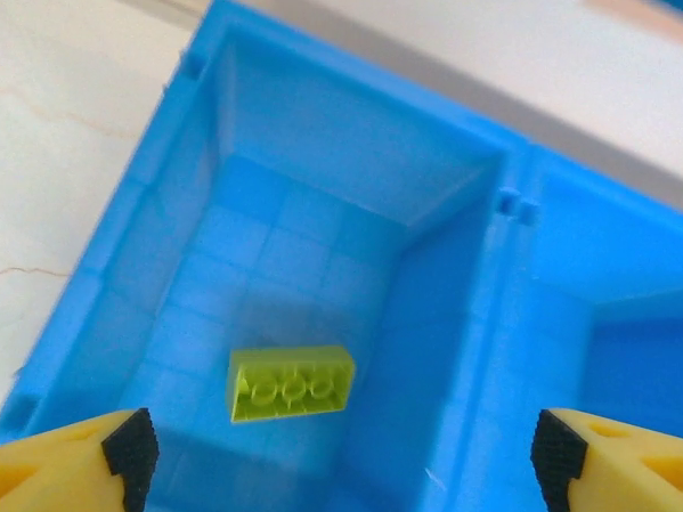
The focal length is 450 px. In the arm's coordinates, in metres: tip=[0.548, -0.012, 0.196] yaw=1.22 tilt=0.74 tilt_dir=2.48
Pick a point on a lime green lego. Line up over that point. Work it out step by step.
Lime green lego: pixel (274, 383)
Where the gripper would land: (267, 404)
Error right in the image ≈ 0.003 m
Error up in the image ≈ 0.011 m
Image right, in the arm's axes = (cos(yaw), sin(yaw)) = (cos(1.22), sin(1.22)) = (0.344, 0.939)
Image up, in the arm's axes = (-sin(yaw), cos(yaw)) = (-0.939, 0.344)
Move = error right × image right + error up × image up = 0.003 × (0.344, 0.939) + 0.011 × (-0.939, 0.344) = (-0.009, 0.007) m
Goal = tip + move = (0.548, -0.012) + (-0.009, 0.007) = (0.539, -0.005) m
Distance to move = √((-0.009)² + 0.007²) = 0.011 m
Lined up to begin with (within 0.02 m)? 0.011 < 0.02, so yes
